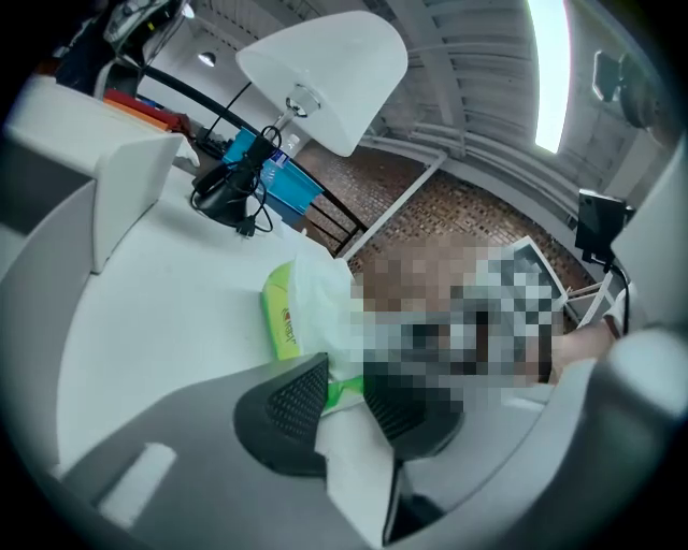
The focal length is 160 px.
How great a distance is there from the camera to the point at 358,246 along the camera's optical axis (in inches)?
87.90

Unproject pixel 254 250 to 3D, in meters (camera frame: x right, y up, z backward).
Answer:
(-0.129, 0.036, -0.217)

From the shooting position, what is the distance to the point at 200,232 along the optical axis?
0.15 meters

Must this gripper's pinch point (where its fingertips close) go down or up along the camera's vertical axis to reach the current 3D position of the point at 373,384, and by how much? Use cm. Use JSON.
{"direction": "down", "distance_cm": 2.0}

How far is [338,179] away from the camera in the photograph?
3.08 metres

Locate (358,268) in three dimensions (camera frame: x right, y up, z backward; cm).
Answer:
(20.4, 10.5, -219.6)

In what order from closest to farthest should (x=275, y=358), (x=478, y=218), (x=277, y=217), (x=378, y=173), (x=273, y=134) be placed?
1. (x=275, y=358)
2. (x=273, y=134)
3. (x=277, y=217)
4. (x=478, y=218)
5. (x=378, y=173)

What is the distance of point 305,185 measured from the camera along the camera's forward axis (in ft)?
2.01

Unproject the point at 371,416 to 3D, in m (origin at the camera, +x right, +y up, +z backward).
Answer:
(0.030, -0.151, -0.141)

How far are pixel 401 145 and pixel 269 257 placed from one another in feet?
10.46

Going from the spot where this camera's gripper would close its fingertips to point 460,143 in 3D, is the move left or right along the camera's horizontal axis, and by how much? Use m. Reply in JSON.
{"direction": "right", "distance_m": 1.403}

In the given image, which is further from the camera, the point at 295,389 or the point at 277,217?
the point at 277,217

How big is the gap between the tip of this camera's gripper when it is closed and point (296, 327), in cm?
5.5

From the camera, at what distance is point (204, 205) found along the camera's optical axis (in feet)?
0.59

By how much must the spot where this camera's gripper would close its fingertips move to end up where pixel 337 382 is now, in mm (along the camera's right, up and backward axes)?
(-13, -35, -10)

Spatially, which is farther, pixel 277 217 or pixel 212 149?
pixel 212 149

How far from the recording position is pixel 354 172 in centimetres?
286.4

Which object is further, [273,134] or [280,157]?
[280,157]

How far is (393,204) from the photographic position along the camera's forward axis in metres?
2.06

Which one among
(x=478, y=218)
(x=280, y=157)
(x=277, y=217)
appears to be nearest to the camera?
(x=277, y=217)

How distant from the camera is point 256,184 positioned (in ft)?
0.75

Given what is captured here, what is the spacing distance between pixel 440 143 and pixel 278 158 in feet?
7.91

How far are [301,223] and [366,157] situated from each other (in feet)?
10.38

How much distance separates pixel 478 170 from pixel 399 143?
4.643ft

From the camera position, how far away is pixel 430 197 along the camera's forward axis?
184.2cm

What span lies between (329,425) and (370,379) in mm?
60

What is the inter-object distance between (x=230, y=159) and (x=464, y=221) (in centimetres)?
210.9
